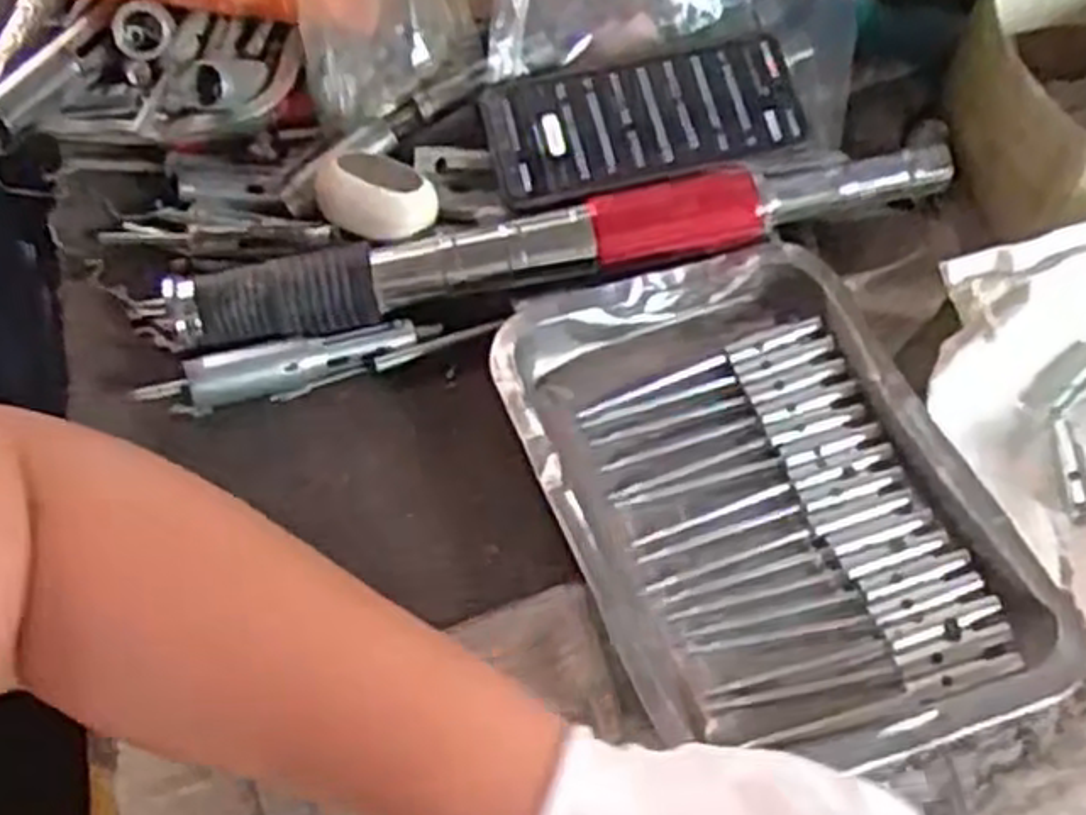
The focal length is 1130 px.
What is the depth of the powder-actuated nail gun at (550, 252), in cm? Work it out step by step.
Opposite edges: (156, 327), (953, 162)
Physical size ~ 40.5 cm
Apparent size = sqrt((953 - 156)**2 + (327 - 162)**2) = 814 px
Distance = focal length * physical size / apparent size = 1130 * 40.5 / 814 = 56.2 cm
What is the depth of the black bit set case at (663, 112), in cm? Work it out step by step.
Opposite edges: (488, 153), (791, 81)
Physical size ~ 16.0 cm
Apparent size = sqrt((791 - 488)**2 + (153 - 81)**2) = 311 px
Distance = focal length * physical size / apparent size = 1130 * 16.0 / 311 = 58.1 cm
